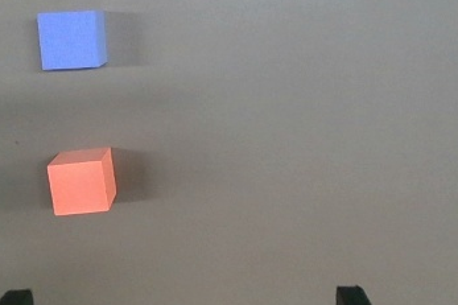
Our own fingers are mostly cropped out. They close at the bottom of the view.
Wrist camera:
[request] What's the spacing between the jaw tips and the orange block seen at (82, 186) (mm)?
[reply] 436
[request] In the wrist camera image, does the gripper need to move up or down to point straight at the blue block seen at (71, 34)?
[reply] up
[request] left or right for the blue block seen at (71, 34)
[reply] left
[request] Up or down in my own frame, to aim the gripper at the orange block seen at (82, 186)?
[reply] down
